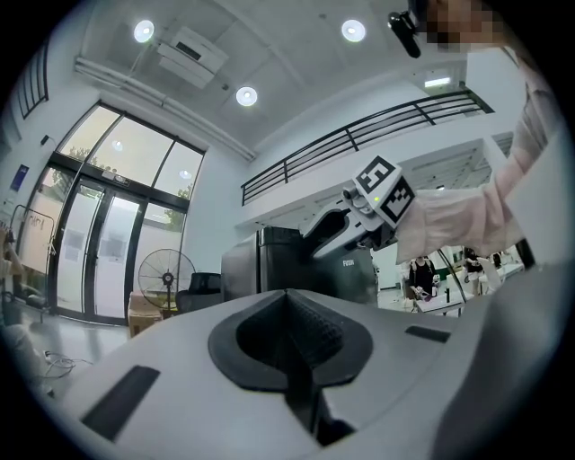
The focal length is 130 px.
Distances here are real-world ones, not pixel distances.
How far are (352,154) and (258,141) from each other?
3097 millimetres

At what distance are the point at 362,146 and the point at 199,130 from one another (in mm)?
4112

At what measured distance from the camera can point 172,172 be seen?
8.561 ft

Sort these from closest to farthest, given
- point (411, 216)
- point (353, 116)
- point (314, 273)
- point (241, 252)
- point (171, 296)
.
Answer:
point (411, 216) → point (314, 273) → point (241, 252) → point (171, 296) → point (353, 116)

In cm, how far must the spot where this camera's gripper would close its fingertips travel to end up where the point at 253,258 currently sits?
14.2

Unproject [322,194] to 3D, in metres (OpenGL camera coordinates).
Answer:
(0.643, 0.543, -2.334)

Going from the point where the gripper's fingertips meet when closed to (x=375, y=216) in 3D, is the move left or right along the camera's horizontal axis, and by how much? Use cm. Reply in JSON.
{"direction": "right", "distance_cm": 12.1}

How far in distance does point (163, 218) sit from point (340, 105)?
4.954m

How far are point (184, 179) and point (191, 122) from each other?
1599 millimetres

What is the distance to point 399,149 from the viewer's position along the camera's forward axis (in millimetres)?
1534

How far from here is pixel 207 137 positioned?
3205 millimetres

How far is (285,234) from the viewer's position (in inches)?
9.41

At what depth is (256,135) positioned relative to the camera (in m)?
3.986

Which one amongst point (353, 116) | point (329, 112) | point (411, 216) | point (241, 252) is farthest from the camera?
point (329, 112)

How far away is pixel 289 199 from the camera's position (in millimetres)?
2592

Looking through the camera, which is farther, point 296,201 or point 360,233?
point 296,201

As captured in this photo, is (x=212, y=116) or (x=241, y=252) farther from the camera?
(x=212, y=116)

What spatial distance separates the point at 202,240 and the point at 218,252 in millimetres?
466

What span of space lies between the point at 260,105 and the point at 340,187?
11.299 ft

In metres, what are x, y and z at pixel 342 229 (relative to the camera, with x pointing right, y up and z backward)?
(0.092, -0.008, -0.211)

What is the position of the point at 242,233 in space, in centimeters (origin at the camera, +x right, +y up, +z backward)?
(-120.0, -22.5, -361.0)

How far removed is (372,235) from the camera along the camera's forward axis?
0.186 metres

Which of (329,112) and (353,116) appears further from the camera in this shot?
(329,112)

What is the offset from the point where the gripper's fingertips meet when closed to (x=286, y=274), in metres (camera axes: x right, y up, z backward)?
(-0.008, -0.028, -0.105)

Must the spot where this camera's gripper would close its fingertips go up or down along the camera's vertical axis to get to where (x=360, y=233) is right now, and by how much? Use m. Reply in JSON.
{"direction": "up", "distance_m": 0.041}

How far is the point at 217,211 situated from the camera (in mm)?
3203

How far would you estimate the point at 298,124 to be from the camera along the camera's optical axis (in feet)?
10.989
